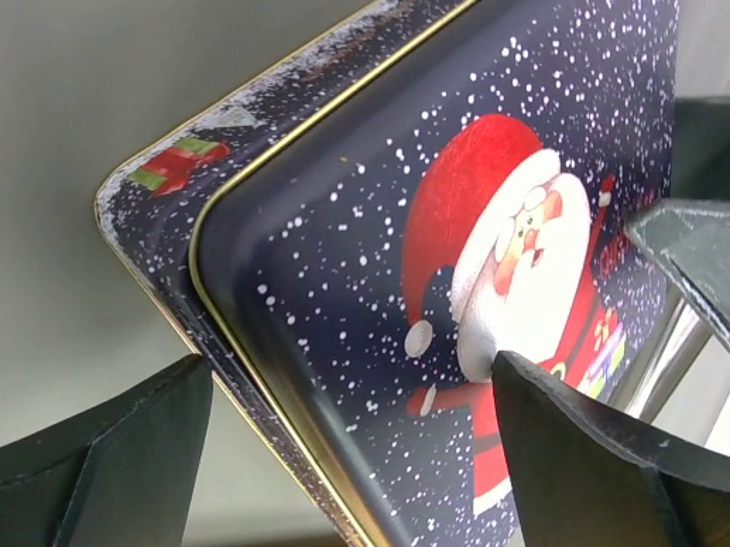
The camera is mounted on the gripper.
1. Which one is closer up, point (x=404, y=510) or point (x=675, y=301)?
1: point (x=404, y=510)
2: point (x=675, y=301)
1
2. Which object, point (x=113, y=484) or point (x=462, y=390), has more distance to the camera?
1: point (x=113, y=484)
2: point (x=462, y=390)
2
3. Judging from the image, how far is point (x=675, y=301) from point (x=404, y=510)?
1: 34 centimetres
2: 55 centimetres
1
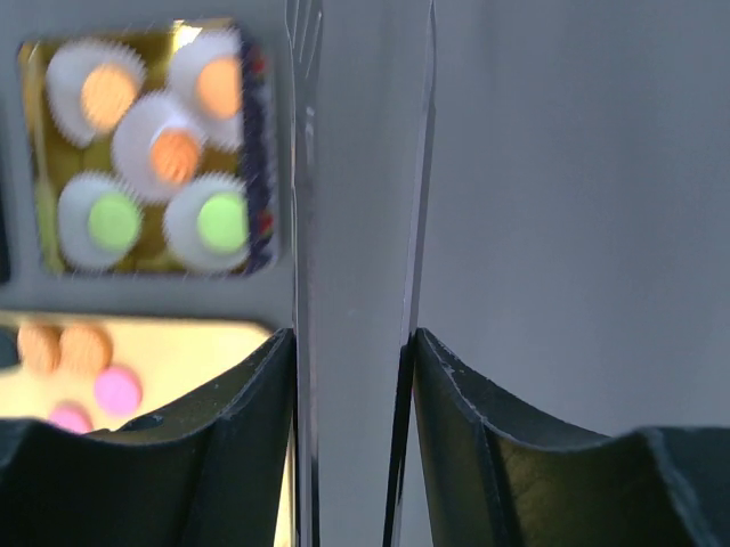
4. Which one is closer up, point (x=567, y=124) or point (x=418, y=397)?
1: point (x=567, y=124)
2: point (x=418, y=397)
2
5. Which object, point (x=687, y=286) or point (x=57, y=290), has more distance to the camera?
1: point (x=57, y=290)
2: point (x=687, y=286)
1
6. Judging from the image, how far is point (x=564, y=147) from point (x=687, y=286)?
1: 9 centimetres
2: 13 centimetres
2
